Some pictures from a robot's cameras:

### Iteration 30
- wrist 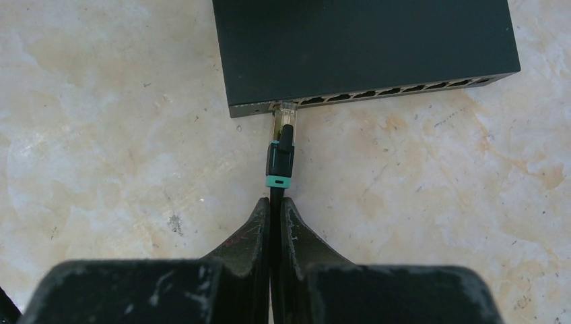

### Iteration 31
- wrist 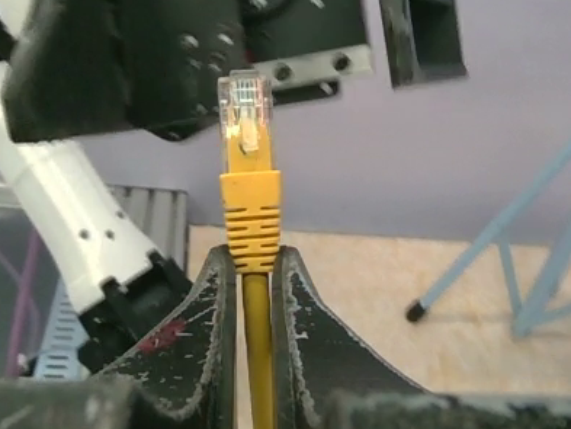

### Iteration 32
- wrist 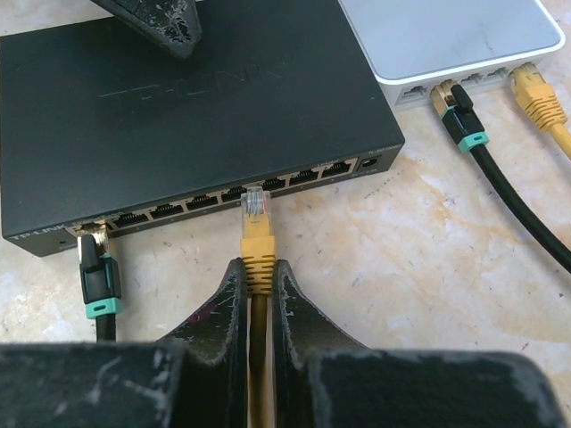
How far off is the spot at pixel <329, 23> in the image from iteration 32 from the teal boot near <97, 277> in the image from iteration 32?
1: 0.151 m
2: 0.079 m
1

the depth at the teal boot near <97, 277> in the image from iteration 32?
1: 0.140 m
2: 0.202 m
1

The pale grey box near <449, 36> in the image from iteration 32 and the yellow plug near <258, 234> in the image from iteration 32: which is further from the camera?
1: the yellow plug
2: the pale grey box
2

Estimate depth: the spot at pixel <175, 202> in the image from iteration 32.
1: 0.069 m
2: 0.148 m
2

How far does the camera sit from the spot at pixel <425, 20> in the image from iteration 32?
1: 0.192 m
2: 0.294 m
1

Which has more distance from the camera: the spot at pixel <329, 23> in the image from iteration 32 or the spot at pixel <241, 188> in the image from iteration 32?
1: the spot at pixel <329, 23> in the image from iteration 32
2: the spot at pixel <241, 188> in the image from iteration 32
1

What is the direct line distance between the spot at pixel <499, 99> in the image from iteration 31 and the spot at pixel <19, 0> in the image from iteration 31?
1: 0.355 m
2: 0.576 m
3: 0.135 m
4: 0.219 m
2

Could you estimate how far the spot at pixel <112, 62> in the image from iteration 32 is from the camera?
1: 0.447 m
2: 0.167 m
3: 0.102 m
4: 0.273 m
2

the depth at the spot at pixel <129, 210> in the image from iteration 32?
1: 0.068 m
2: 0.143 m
2

